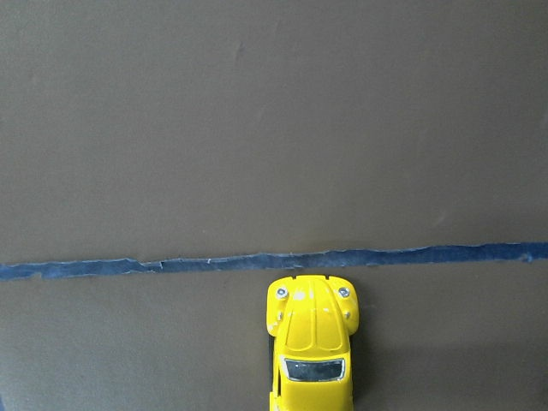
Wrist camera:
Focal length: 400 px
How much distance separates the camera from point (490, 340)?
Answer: 22.4 cm
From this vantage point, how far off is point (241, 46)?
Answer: 18.8 cm
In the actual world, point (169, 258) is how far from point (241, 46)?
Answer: 11.4 cm
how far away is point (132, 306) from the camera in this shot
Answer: 22.1 cm
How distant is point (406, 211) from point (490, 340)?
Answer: 9.2 cm
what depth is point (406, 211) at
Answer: 20.7 cm
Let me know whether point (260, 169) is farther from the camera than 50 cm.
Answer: No
